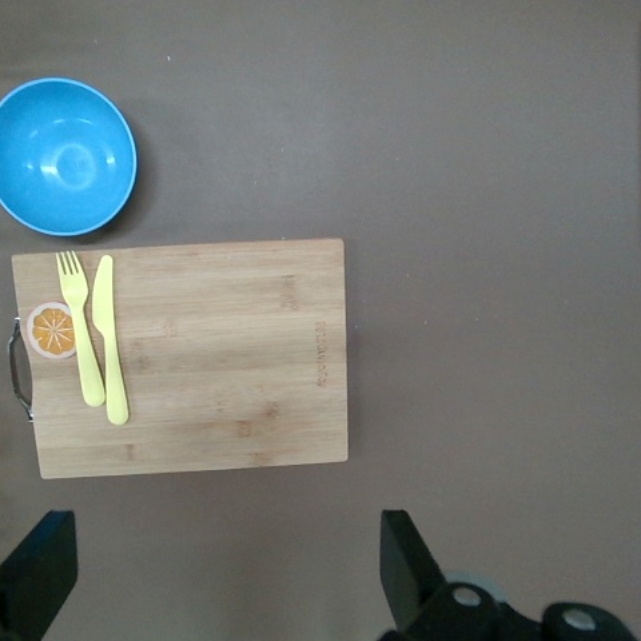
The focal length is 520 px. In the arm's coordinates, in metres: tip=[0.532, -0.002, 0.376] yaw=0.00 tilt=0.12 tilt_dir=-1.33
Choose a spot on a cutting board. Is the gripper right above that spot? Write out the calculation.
Cutting board: pixel (233, 327)
Spot straight below the gripper: (241, 313)
Error right in the image: about -0.009 m
Error up in the image: about -0.014 m
Image right, in the arm's axes = (cos(yaw), sin(yaw)) = (cos(0.00), sin(0.00)) = (1.000, 0.000)
Image up, in the arm's axes = (-sin(yaw), cos(yaw)) = (0.000, 1.000)
Move = error right * image right + error up * image up = -0.009 * (1.000, 0.000) + (-0.014) * (0.000, 1.000) = (-0.009, -0.014) m
Target = tip + move = (0.532, -0.002) + (-0.009, -0.014) = (0.523, -0.016) m
Length of the move = sqrt((-0.009)^2 + (-0.014)^2) = 0.017 m
Lined up (within 0.02 m)? 0.017 < 0.02, so yes
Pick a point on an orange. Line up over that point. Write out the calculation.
Orange: pixel (48, 323)
Spot straight below the gripper: (241, 313)
Error right in the image: about -0.192 m
Error up in the image: about -0.005 m
Image right, in the arm's axes = (cos(yaw), sin(yaw)) = (cos(0.00), sin(0.00)) = (1.000, 0.000)
Image up, in the arm's axes = (-sin(yaw), cos(yaw)) = (0.000, 1.000)
Move = error right * image right + error up * image up = -0.192 * (1.000, 0.000) + (-0.005) * (0.000, 1.000) = (-0.192, -0.005) m
Target = tip + move = (0.532, -0.002) + (-0.192, -0.005) = (0.340, -0.007) m
Length of the move = sqrt((-0.192)^2 + (-0.005)^2) = 0.192 m
Lined up to begin with (within 0.02 m)? 0.192 >= 0.02, so no
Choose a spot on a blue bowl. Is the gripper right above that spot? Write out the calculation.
Blue bowl: pixel (58, 143)
Spot straight below the gripper: (241, 313)
Error right in the image: about -0.170 m
Error up in the image: about 0.168 m
Image right, in the arm's axes = (cos(yaw), sin(yaw)) = (cos(0.00), sin(0.00)) = (1.000, 0.000)
Image up, in the arm's axes = (-sin(yaw), cos(yaw)) = (0.000, 1.000)
Move = error right * image right + error up * image up = -0.170 * (1.000, 0.000) + 0.168 * (0.000, 1.000) = (-0.170, 0.168) m
Target = tip + move = (0.532, -0.002) + (-0.170, 0.168) = (0.362, 0.166) m
Length of the move = sqrt((-0.170)^2 + 0.168^2) = 0.239 m
Lined up (within 0.02 m)? 0.239 >= 0.02, so no
